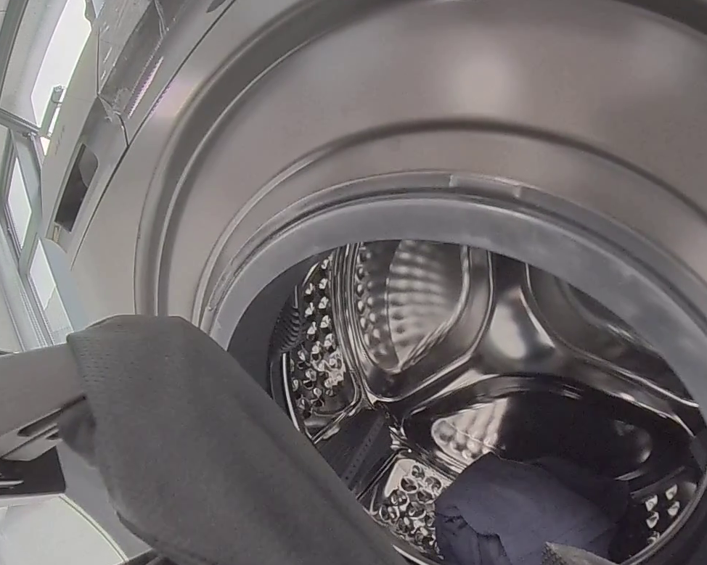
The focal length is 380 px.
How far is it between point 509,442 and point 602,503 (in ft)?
0.474

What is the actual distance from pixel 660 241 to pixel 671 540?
0.201 m

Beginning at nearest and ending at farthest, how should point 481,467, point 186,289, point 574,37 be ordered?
point 574,37 → point 186,289 → point 481,467

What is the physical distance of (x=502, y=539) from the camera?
254 mm

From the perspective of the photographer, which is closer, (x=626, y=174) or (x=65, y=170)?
(x=626, y=174)

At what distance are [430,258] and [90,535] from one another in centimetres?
44.1

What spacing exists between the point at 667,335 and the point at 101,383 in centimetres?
15.1

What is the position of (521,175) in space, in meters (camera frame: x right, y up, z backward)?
(0.050, 0.033, -0.108)

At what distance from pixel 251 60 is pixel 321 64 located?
0.032 m

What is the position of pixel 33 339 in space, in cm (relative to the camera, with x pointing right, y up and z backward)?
(-247.6, -32.6, -235.6)

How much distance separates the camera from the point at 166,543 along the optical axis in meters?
0.062

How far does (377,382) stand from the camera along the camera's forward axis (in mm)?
528

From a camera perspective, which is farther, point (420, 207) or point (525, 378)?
point (525, 378)

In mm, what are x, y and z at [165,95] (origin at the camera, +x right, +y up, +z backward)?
(-88, 93, -166)

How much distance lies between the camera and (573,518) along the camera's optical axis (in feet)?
0.840

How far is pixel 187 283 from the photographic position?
8.37 inches

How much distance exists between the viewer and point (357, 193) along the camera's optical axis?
0.135 metres

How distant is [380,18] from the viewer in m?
0.119

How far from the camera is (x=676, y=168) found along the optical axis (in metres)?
0.085

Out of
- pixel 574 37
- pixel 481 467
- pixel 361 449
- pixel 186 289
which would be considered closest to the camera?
pixel 574 37

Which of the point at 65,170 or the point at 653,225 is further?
the point at 65,170

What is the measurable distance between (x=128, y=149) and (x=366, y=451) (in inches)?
16.29

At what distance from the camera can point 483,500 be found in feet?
0.981
